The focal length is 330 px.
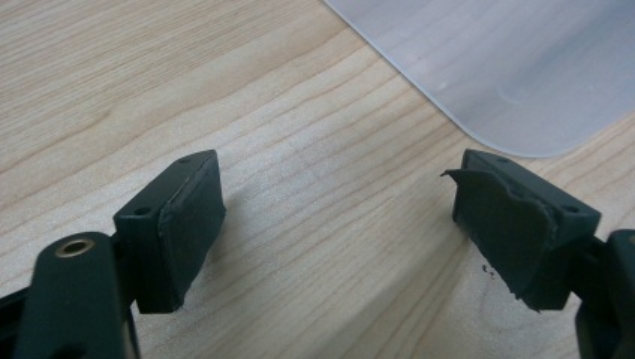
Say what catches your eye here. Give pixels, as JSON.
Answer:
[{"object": "clear plastic box", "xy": [517, 68]}]

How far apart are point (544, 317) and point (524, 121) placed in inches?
2.72

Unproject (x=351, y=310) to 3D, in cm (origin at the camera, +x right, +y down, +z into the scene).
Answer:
(1.0, 3.8, 9.4)

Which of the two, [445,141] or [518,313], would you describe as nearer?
[518,313]

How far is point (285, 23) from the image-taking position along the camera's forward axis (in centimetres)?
13.9

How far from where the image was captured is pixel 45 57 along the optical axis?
12.9cm

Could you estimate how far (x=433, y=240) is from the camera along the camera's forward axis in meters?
0.10

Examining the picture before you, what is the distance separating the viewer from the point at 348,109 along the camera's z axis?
4.81 inches

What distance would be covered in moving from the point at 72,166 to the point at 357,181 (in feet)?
0.32

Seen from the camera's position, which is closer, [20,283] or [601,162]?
[20,283]

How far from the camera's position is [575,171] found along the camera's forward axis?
4.48 inches

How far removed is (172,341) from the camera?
90 millimetres

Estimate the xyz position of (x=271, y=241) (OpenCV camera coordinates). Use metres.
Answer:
(-0.014, 0.020, 0.102)

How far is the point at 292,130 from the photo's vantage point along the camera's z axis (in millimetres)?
118

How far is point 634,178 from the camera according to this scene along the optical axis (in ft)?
0.37

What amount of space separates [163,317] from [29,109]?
9.4 centimetres

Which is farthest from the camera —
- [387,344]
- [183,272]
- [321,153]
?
[321,153]

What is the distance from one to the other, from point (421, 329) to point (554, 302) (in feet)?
0.11
